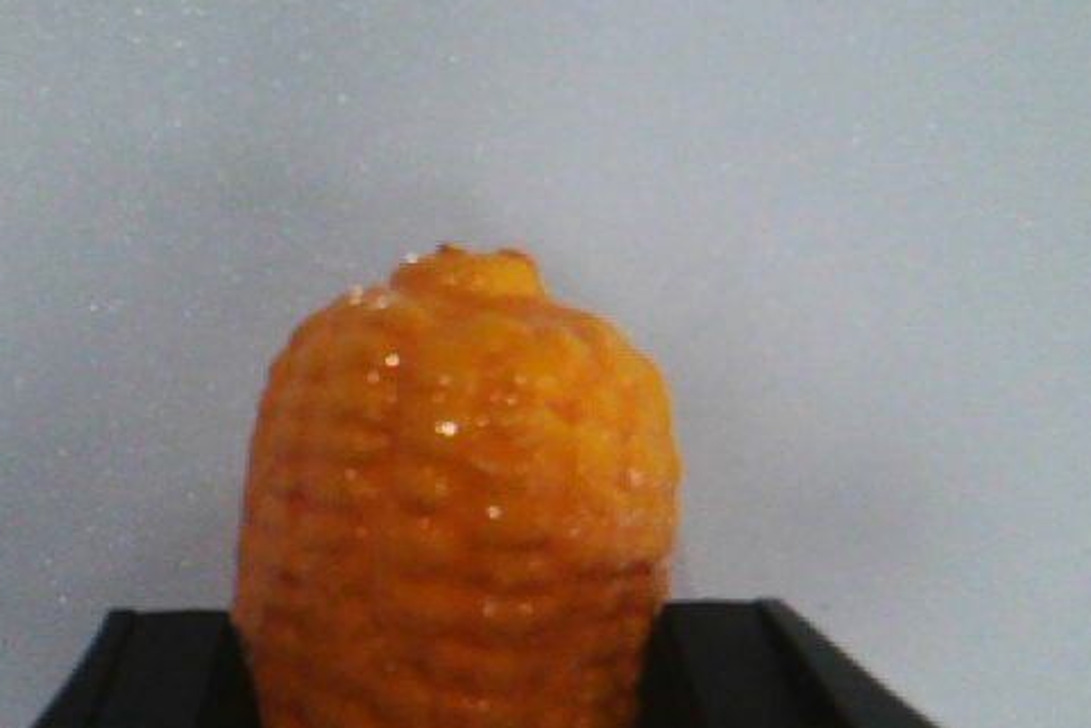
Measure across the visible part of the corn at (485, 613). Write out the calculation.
True size ~ 4.1 cm
Endpoints: (236, 591), (650, 628)
Size in the image = sqrt((650 - 236)**2 + (628 - 591)**2) = 416 px
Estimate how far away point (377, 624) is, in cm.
10.1
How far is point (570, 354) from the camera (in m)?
0.105
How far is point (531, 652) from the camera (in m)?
0.101
